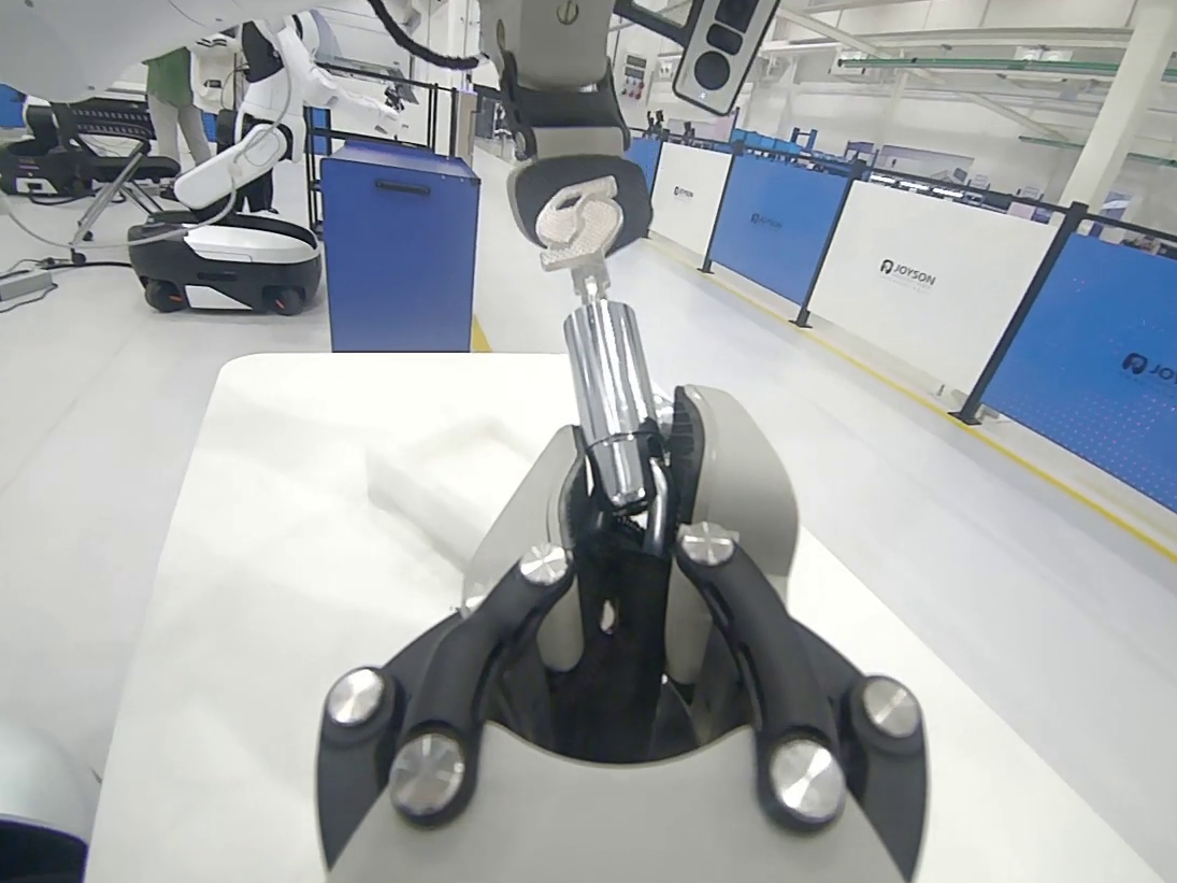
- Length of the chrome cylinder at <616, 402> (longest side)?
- 0.049 metres
